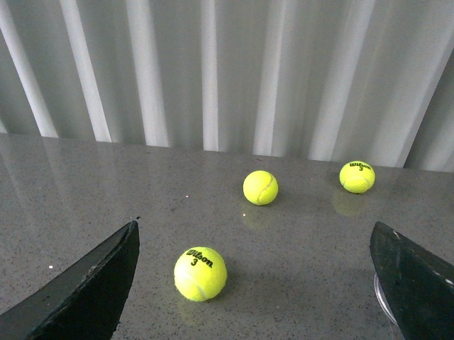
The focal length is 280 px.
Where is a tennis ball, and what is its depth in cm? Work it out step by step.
Position in the image: (200, 273)
Edges: (200, 246), (200, 301)
Size in pixels = 301 - 246 = 55 px
True size: about 6.7 cm
Distance from the camera = focal length * true size / size in pixels = 280 * 6.7 / 55 = 34.1 cm
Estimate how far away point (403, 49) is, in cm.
57.9
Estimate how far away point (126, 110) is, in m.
0.746
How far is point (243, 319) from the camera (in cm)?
35.5
